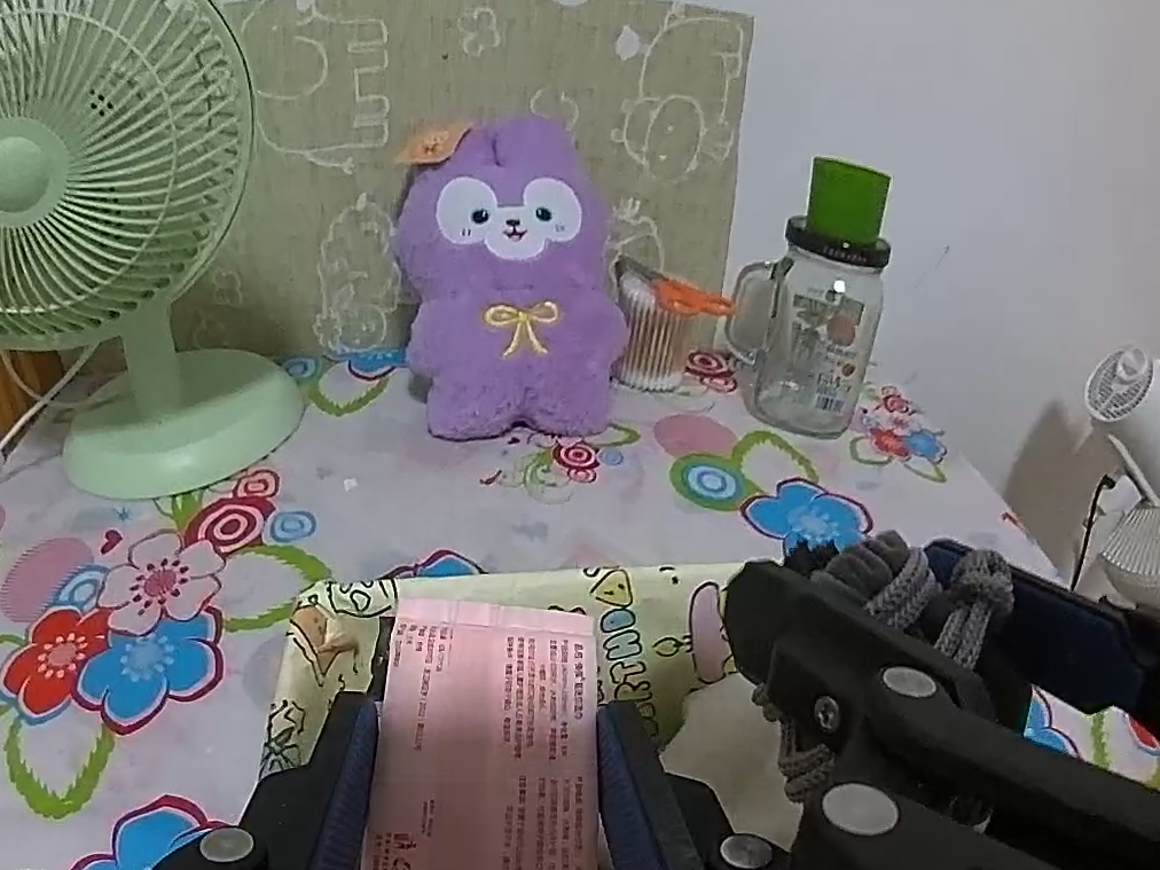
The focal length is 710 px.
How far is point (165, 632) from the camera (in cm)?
31.1
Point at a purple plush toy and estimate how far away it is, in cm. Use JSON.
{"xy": [501, 230], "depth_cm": 40.0}
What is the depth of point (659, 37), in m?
0.401
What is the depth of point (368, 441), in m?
0.437
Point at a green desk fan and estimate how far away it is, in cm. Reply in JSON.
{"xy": [55, 122], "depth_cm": 22.2}
